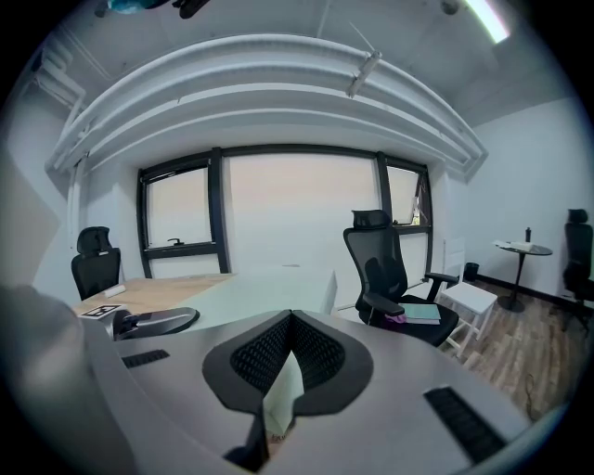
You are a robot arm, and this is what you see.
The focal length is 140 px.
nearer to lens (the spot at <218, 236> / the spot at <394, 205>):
The spot at <218, 236>.
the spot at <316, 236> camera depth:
4 feet.
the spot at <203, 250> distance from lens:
3 feet.
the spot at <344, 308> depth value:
4 feet.
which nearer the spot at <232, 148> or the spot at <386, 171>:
The spot at <232, 148>.
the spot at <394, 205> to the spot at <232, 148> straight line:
6 feet.
